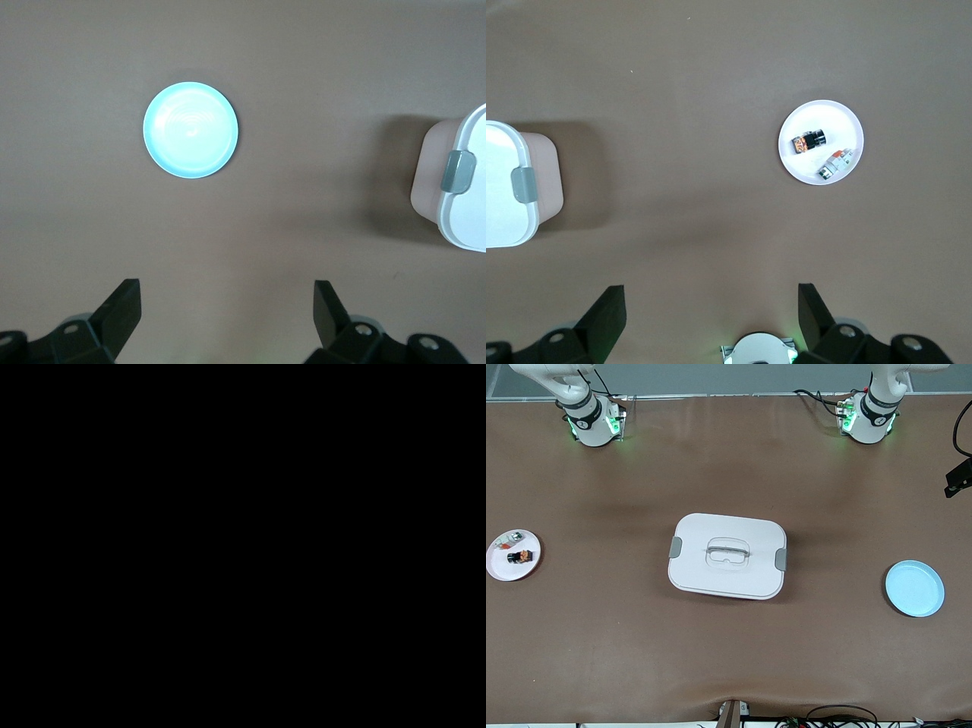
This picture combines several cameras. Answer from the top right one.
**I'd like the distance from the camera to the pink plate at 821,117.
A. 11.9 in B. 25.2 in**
B

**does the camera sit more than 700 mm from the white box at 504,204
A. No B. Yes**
A

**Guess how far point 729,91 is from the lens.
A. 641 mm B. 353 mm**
A

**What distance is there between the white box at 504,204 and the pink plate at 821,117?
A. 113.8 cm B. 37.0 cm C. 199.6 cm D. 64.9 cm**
D

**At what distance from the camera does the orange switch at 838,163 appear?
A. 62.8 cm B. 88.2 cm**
A

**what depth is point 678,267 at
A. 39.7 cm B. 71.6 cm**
B

